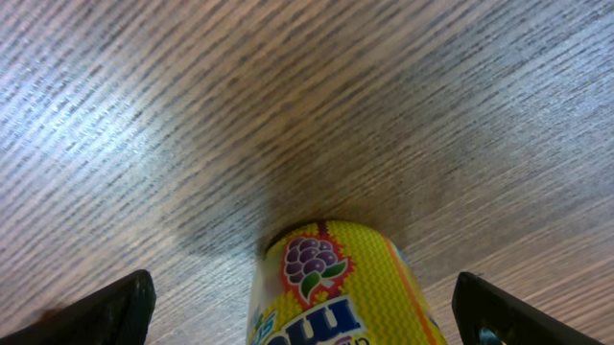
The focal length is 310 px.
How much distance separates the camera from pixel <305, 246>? ~3.9 in
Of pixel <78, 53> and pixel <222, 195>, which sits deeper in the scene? pixel <222, 195>
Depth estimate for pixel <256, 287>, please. ~4.1 in
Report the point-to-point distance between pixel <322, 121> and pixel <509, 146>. ~2.4 in
